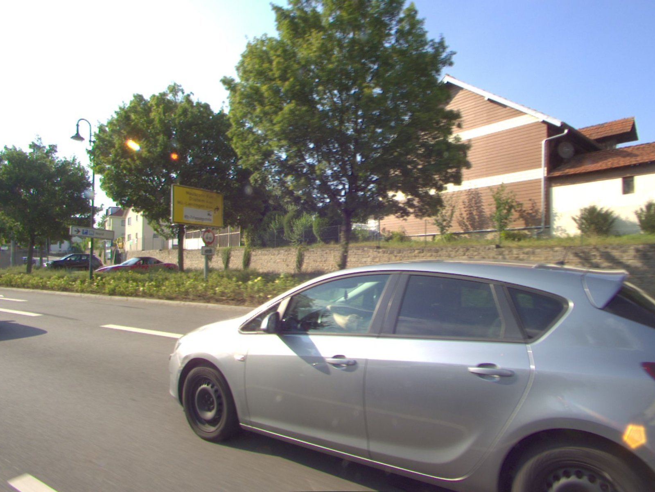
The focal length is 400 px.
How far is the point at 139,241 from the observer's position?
6717 centimetres

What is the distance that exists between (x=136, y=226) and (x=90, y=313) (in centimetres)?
6385

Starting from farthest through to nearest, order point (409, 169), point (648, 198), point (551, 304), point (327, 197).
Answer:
point (648, 198), point (327, 197), point (409, 169), point (551, 304)

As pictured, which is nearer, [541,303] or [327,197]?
[541,303]

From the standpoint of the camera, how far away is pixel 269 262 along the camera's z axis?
93.4 feet

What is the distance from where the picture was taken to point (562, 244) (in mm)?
15381

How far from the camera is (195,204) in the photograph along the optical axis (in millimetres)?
15654

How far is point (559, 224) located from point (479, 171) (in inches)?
186

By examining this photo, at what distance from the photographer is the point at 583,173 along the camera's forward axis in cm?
1670

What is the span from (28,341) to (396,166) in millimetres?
8422

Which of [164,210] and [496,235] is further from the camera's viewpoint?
[496,235]

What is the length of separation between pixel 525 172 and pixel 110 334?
17996mm

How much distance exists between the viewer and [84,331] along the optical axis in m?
8.29

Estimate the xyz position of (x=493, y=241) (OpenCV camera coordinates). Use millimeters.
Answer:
(7506, -208, 18001)

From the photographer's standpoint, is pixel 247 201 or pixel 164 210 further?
pixel 247 201

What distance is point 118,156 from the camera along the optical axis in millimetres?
15703

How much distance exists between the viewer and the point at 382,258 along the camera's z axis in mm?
20491

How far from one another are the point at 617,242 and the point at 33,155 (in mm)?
28209

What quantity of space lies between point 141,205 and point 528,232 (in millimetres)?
16938

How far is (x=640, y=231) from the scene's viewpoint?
1524cm

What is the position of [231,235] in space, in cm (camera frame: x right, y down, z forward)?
(-890, -88, 3764)

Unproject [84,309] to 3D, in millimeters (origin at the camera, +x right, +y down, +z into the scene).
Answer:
(-6988, 1758, 11729)

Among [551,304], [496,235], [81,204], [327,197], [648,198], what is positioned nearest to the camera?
[551,304]
